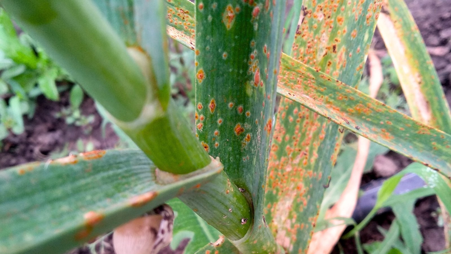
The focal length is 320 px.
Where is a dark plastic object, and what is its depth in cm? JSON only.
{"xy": [373, 194], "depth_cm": 18.5}
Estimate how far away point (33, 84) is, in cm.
23.8
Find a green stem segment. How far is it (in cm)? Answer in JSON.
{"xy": [221, 206], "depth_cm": 6.3}
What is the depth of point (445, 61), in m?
0.221
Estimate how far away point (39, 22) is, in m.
0.038
